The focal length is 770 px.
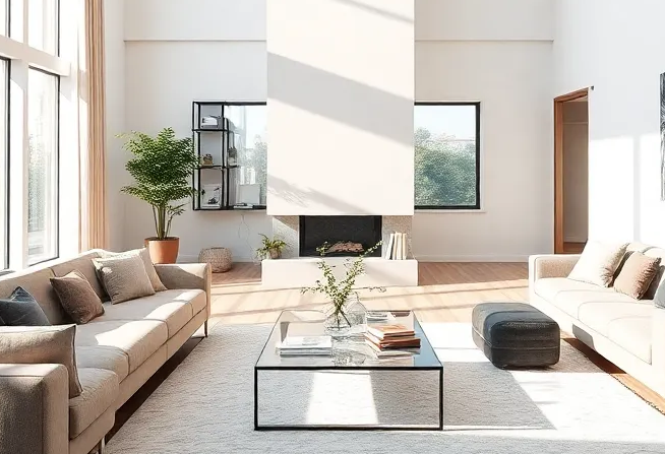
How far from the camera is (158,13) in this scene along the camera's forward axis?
33.7 ft

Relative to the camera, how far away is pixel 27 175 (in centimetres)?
751

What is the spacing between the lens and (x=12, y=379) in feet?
8.94

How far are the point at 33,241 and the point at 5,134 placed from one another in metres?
1.21

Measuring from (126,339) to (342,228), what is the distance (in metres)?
5.28

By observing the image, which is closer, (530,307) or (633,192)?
(530,307)

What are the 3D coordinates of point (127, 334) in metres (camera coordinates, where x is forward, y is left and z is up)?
(4.45, 1.17, -0.61)

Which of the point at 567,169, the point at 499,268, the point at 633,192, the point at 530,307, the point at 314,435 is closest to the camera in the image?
the point at 314,435

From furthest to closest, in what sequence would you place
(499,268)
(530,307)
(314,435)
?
(499,268)
(530,307)
(314,435)

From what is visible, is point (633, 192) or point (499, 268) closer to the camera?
point (633, 192)

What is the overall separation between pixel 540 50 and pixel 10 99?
6786mm

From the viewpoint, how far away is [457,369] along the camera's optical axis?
522 centimetres

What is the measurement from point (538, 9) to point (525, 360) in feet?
21.4

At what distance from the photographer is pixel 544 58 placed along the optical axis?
10.4m

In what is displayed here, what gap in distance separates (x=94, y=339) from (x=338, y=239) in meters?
5.29

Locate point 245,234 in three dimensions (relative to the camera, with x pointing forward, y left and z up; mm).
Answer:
(10550, 1183, -88)

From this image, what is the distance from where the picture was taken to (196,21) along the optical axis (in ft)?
33.7

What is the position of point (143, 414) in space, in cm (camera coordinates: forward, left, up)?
(436, 105, -104)

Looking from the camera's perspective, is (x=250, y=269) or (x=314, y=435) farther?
(x=250, y=269)

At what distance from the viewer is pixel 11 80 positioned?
286 inches

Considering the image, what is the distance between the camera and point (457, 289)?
8.46 meters

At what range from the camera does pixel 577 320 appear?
561 cm

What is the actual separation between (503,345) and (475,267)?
197 inches
